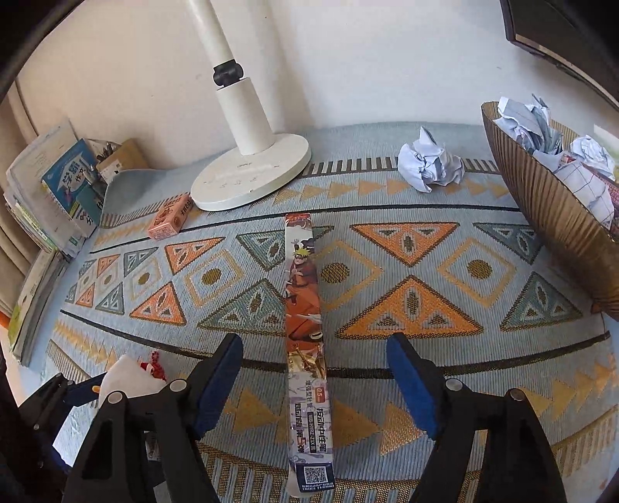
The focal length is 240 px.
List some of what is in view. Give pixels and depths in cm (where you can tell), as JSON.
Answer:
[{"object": "long printed cartoon packet", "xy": [304, 294]}, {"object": "patterned desk", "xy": [426, 271], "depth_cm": 14.1}]

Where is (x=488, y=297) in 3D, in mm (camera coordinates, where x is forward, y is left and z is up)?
(119, -110, -14)

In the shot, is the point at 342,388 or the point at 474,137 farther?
the point at 474,137

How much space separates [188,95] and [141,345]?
365 millimetres

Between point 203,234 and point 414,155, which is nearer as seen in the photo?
point 414,155

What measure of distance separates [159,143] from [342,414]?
0.500 meters

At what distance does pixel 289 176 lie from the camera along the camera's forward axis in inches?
8.90

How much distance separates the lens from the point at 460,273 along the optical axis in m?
0.134

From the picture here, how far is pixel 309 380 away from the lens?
10.3 cm

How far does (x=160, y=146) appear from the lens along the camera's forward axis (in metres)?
0.343

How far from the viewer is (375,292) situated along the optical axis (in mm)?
142

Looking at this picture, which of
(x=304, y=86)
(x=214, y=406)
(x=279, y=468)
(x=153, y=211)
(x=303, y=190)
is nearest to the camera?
(x=214, y=406)

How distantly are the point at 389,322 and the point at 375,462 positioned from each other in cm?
7.8

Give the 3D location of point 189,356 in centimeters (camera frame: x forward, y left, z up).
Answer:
(14.4, 8.5, -5.7)

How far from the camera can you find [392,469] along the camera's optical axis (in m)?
0.081

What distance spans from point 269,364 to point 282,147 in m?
0.244

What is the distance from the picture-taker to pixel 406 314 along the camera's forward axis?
0.129 m

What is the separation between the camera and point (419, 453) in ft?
0.271
